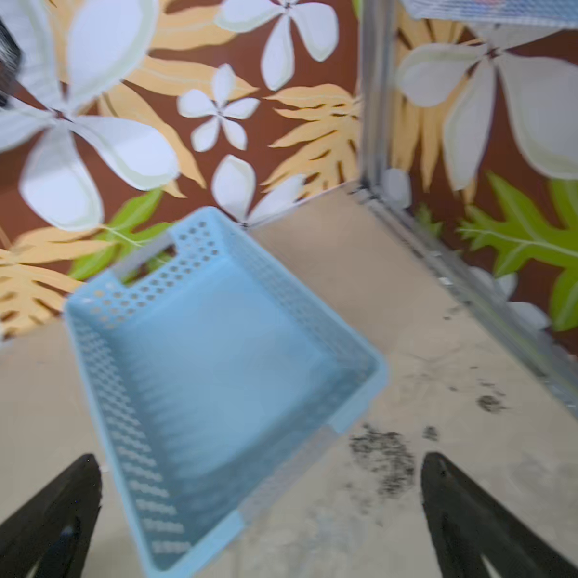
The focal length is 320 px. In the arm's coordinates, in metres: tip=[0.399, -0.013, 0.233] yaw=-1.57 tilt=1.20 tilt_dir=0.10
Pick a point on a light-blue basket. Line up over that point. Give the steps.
Light-blue basket: pixel (229, 376)
Going straight down, the gripper lands at: (322, 551)
Gap right in the picture ≈ -0.084 m
Gap up in the picture ≈ 0.144 m
Picture right, in the arm's axes = (cos(yaw), sin(yaw)) = (cos(-1.57), sin(-1.57)) = (0.001, -1.000)
Picture up, in the arm's axes = (-sin(yaw), cos(yaw)) = (1.000, 0.001)
Move = gap right * picture right + gap up * picture up = -0.084 * (0.001, -1.000) + 0.144 * (1.000, 0.001) = (0.144, 0.084) m
New position = tip + move = (0.399, -0.013) + (0.144, 0.084) = (0.543, 0.071) m
Distance to move = sqrt(0.144^2 + 0.084^2) = 0.167 m
Already lined up (within 0.02 m)? 0.167 >= 0.02, so no
